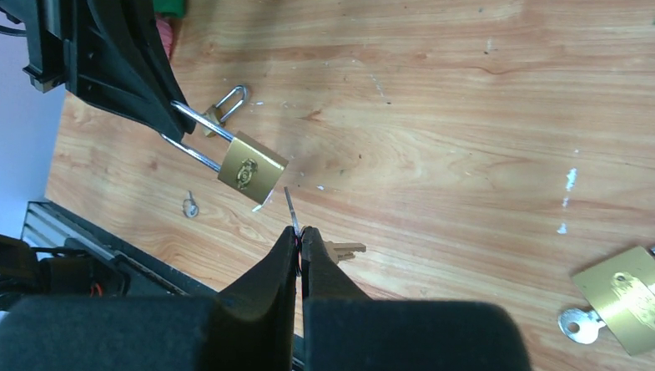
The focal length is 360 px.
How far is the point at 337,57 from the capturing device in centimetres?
34.0

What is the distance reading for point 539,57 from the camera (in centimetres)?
25.0

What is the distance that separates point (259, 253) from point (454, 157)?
0.210 metres

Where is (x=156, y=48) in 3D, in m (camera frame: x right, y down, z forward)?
(-0.122, -0.098, 0.252)

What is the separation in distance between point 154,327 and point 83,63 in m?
0.271

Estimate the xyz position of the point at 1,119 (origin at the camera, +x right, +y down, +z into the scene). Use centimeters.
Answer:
(-59.9, -12.2, 63.8)

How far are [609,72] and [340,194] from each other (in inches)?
8.08

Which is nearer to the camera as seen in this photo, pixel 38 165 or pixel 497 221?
pixel 497 221

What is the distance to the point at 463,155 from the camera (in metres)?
0.269

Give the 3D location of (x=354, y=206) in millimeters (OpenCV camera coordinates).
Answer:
(23, 19, 313)

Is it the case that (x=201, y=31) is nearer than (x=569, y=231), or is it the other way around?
(x=569, y=231)

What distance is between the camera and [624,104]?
22.3cm

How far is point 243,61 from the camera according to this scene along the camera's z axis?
41.0cm

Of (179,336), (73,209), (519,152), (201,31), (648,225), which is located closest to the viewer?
(179,336)

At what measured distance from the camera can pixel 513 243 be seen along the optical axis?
0.804 ft

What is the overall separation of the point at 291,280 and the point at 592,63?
25.1 centimetres

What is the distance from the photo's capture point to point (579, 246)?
22.6cm

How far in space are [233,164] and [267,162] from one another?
0.027 metres

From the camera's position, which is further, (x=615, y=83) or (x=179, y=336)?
(x=615, y=83)

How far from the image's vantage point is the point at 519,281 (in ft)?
0.790

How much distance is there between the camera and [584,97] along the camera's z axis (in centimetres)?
23.4

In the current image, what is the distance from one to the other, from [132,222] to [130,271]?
0.067 m

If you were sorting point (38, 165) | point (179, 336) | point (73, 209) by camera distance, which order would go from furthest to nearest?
point (38, 165) → point (73, 209) → point (179, 336)
